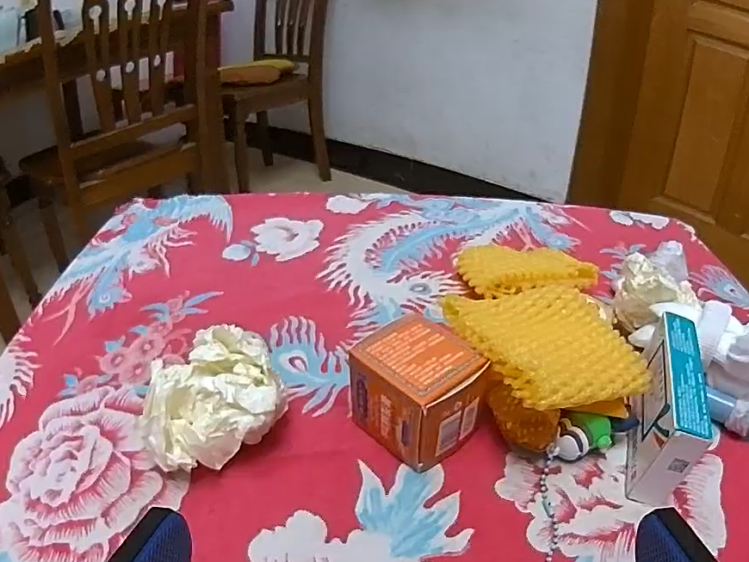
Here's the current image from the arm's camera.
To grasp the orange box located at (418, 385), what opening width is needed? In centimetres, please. 6.5
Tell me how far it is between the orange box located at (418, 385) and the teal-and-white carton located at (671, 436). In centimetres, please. 10.8
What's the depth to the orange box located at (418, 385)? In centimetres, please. 21.7
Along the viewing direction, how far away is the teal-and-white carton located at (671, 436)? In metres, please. 0.200
